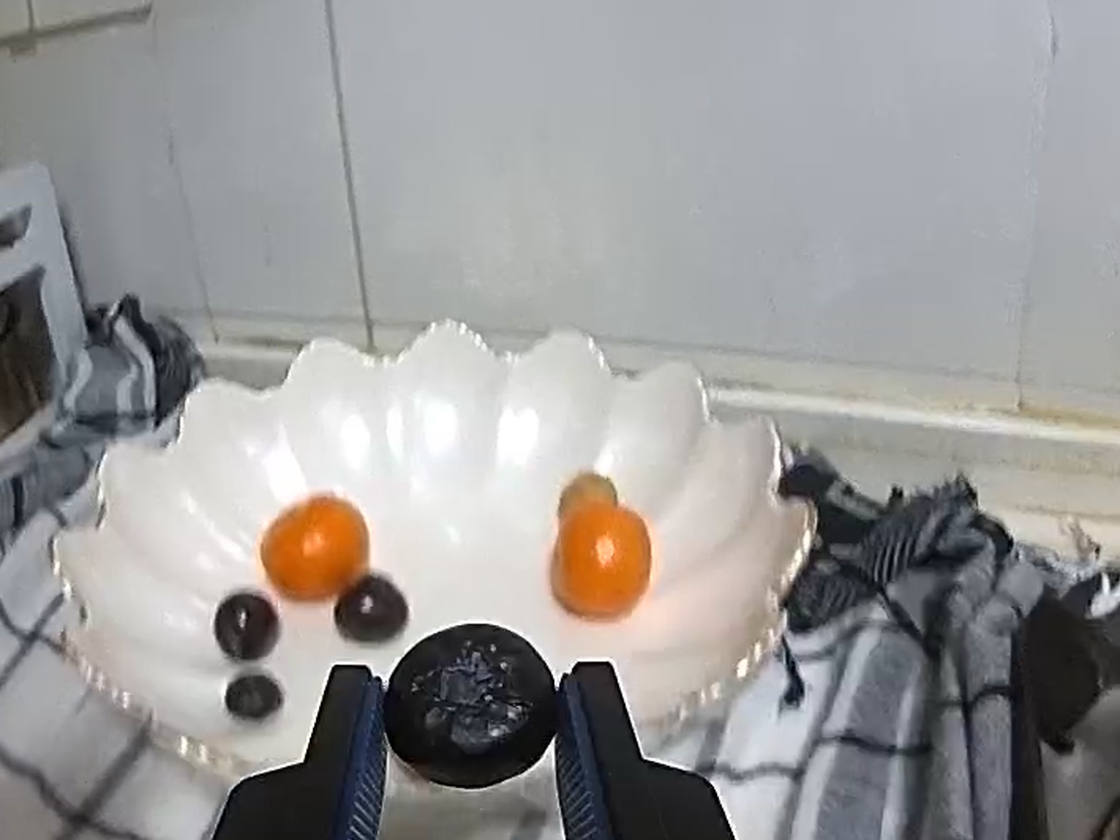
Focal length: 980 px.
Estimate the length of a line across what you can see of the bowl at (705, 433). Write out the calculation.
True span ≈ 27.8 cm
Opposite edges: (60, 578), (795, 499)
Apparent span = √((795 - 60)² + (578 - 499)²) = 739 px
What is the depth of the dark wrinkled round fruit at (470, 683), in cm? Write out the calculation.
True span ≈ 2.2 cm
Opposite edges: (470, 624), (470, 790)
Apparent span = 790 - 624 = 166 px
Distance = focal length · true span / apparent span = 980 · 2.2 / 166 = 13.0 cm
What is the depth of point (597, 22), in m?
0.403
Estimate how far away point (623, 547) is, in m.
0.365
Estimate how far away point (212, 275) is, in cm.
54.5
